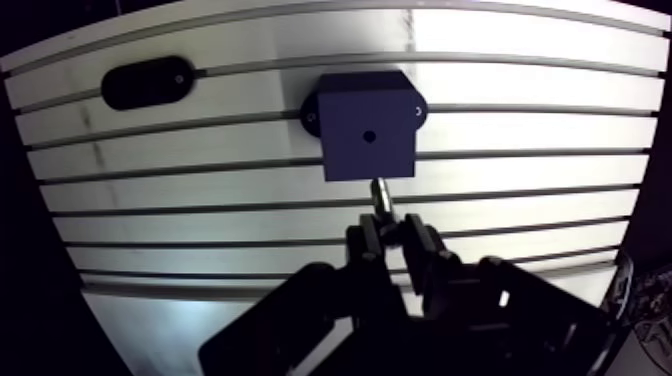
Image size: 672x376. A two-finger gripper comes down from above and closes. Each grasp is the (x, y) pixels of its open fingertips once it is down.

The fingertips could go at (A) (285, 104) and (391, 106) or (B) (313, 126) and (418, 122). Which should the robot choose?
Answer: B

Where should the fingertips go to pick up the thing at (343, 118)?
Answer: [[313, 126], [418, 121]]

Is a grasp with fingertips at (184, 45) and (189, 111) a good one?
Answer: No

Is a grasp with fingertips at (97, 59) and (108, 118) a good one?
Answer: No

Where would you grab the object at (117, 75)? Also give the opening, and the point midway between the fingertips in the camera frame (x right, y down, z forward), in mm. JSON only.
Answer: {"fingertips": [[140, 51], [153, 114]], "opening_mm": 67, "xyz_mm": [-173, -108, 342]}

